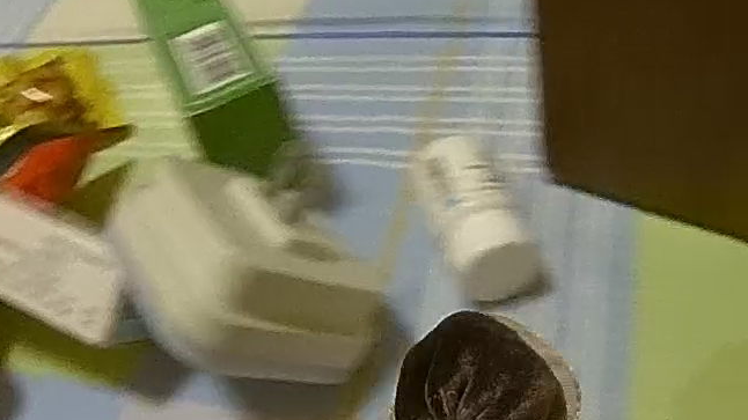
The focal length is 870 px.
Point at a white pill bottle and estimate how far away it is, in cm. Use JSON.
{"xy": [478, 221], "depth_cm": 24.0}
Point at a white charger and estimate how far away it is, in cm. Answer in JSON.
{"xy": [247, 279], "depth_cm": 19.4}
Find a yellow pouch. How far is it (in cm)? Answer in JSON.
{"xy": [27, 123], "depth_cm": 29.9}
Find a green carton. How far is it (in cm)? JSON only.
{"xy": [212, 65], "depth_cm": 24.8}
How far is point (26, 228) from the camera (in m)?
0.219
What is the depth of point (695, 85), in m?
0.223
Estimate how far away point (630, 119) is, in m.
0.244
